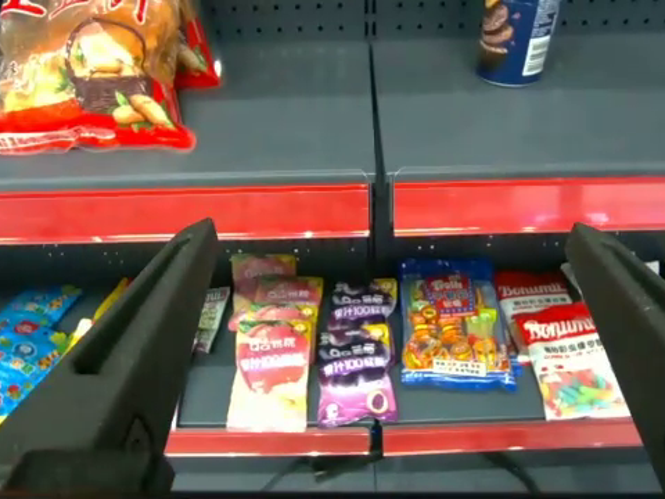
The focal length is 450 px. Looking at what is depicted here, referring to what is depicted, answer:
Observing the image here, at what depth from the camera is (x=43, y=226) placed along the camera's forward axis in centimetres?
36.1

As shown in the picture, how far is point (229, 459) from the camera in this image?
0.917m

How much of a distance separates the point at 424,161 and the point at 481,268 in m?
0.452

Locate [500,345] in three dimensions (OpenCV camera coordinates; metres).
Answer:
(0.241, 0.139, 0.635)

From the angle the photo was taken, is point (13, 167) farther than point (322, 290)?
No

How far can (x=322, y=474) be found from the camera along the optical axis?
2.884 ft

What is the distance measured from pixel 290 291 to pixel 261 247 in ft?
0.346

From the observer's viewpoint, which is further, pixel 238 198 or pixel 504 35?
pixel 504 35

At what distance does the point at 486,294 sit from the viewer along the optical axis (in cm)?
69.6

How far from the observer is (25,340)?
2.618 feet

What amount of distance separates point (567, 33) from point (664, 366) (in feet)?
1.816

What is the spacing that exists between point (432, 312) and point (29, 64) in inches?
21.61

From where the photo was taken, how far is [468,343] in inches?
25.15

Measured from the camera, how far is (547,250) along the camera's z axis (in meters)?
0.749

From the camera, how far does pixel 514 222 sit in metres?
0.321

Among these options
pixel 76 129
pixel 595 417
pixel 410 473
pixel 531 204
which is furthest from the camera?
pixel 410 473

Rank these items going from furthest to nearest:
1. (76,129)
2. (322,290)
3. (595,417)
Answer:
1. (322,290)
2. (595,417)
3. (76,129)

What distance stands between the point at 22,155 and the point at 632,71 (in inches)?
22.08

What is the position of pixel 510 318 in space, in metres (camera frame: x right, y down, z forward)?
(0.270, 0.105, 0.675)

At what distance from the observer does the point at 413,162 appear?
0.329 metres

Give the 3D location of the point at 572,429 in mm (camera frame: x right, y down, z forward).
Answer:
(324, 242, 588)

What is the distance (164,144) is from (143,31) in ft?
0.296
